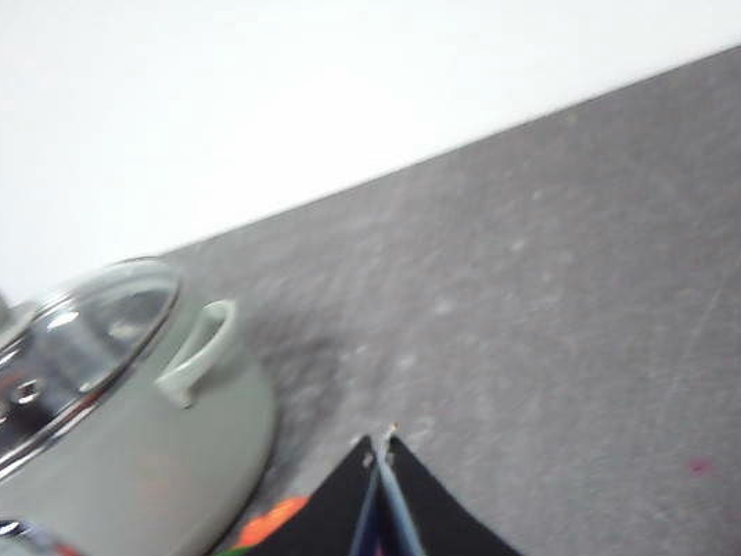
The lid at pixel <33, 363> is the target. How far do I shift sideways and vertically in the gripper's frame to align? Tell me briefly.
Shift 22.5 cm to the left and 9.6 cm down.
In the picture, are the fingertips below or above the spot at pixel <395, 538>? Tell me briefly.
The fingertips appear above the spot at pixel <395, 538> in the picture.
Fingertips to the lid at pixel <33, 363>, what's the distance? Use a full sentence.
The lid at pixel <33, 363> lies roughly 35.7 cm from the fingertips.
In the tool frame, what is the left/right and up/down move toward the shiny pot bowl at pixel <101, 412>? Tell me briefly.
Move 14.5 cm to the left and 8.6 cm down.
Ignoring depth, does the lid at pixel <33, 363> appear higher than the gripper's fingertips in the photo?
Yes.
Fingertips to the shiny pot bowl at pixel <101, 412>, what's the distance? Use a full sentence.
The shiny pot bowl at pixel <101, 412> lies roughly 24.3 cm from the fingertips.
